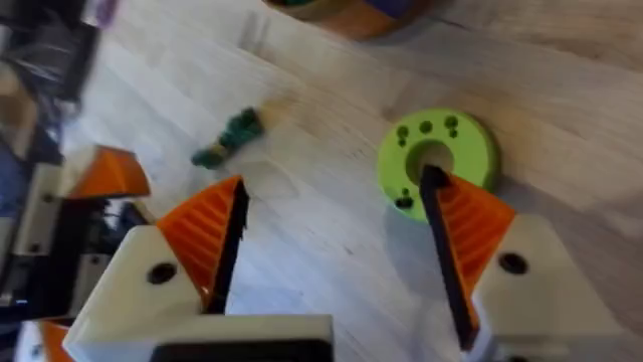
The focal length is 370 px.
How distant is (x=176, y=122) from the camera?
21.09 inches

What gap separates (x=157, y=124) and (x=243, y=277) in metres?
0.300

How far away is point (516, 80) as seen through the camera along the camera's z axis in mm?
277

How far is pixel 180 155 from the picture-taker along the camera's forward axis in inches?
20.33

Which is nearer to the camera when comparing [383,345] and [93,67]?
[383,345]

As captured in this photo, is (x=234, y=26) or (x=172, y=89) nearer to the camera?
(x=234, y=26)

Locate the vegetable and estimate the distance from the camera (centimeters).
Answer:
[230,138], 42.5 centimeters

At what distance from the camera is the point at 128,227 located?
0.553m

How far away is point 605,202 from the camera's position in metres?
0.238

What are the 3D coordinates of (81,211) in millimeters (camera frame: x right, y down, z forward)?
(-203, 30, 304)

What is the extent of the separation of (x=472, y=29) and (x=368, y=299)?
245 mm

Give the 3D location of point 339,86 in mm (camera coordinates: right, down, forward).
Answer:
(13, -91, 374)

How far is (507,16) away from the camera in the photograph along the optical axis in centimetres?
28.7

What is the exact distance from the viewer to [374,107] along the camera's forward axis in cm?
34.6

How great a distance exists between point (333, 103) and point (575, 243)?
9.37 inches

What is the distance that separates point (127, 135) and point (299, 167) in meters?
0.386

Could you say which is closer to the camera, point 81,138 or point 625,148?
point 625,148

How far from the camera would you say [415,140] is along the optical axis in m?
0.295
